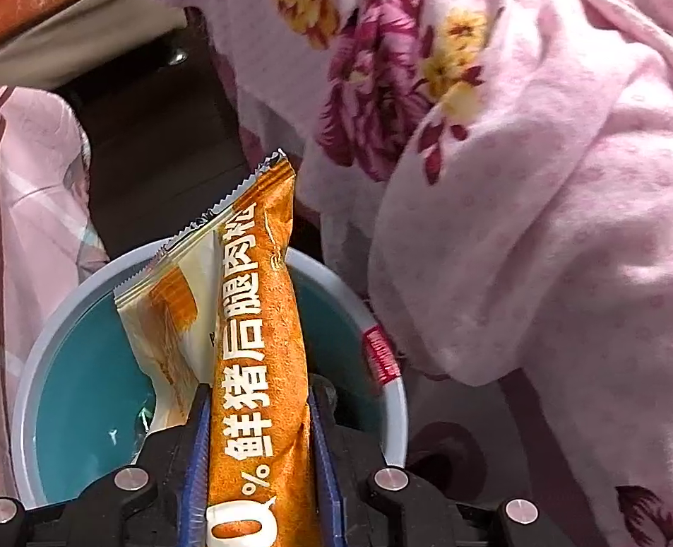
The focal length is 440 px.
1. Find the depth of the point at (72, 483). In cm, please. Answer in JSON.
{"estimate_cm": 22.8}
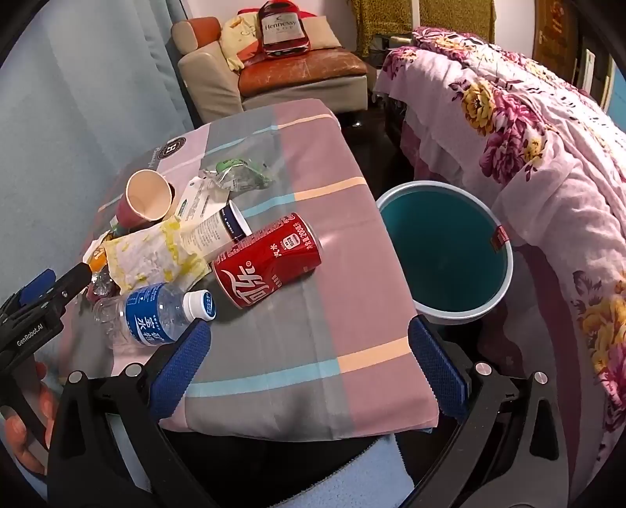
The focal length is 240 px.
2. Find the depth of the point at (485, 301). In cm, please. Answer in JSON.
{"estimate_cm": 27.2}
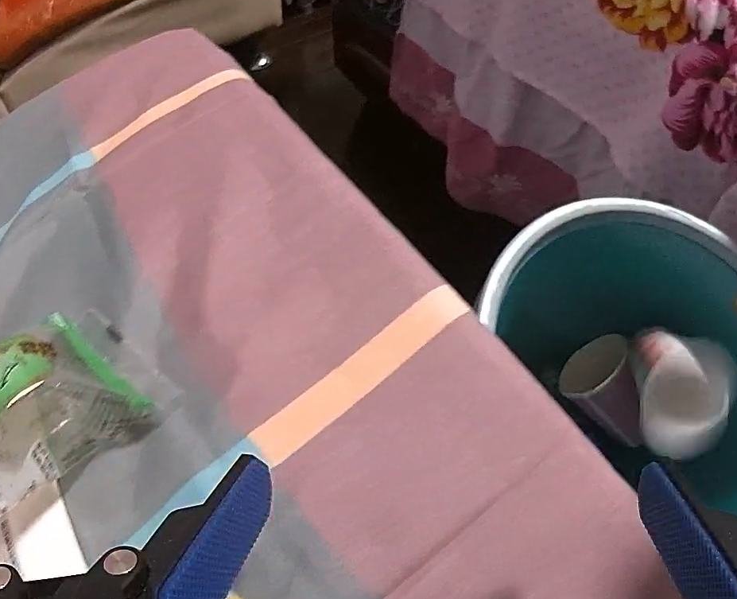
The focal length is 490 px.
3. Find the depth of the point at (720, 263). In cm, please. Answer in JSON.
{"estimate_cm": 27.3}
